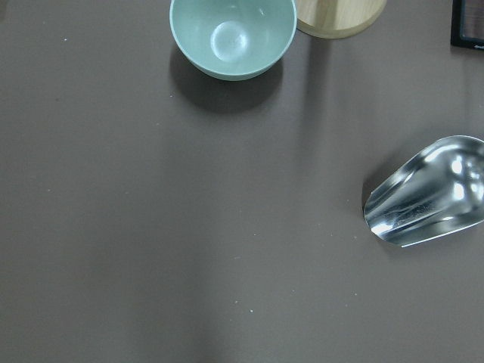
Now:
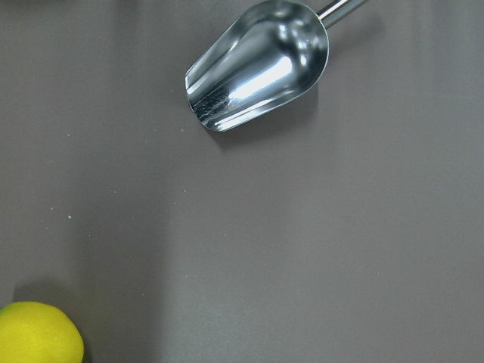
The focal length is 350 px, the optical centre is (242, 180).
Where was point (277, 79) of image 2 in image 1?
[449, 206]
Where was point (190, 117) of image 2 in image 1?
[363, 225]
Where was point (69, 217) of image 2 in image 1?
[251, 311]
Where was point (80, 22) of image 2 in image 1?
[271, 134]
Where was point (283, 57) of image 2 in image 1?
[456, 185]
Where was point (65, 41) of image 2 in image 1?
[257, 149]
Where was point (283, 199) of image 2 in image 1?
[444, 310]
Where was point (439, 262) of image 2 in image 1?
out of view
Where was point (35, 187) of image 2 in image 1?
[222, 281]
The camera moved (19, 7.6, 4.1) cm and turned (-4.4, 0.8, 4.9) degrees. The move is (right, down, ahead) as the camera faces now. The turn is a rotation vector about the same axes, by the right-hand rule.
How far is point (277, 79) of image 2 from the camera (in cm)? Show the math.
Same point in image 1: (449, 206)
Lens distortion: small
Corrected for the turn = (449, 206) rotated by (4.4, -0.8, -4.9) degrees = (443, 162)
Shift in x = 443 - 277 = 166 px
Pixels from centre = 443 - 242 = 201 px
Depth = (focal length × move right - pixels from centre × move ahead) / shift = (350 × 19 - 201 × 4.1) / 166 = (6650 - 824.1) / 166 = 5825.9 / 166 = 35.1 cm
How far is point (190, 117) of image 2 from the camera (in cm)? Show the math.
Same point in image 1: (363, 225)
Lens distortion: small
Corrected for the turn = (363, 225) rotated by (4.4, -0.8, -4.9) degrees = (359, 188)
Shift in x = 359 - 190 = 169 px
Pixels from centre = 359 - 242 = 117 px
Depth = (focal length × move right - pixels from centre × move ahead) / shift = (350 × 19 - 117 × 4.1) / 169 = (6650 - 479.7) / 169 = 6170.3 / 169 = 36.5 cm
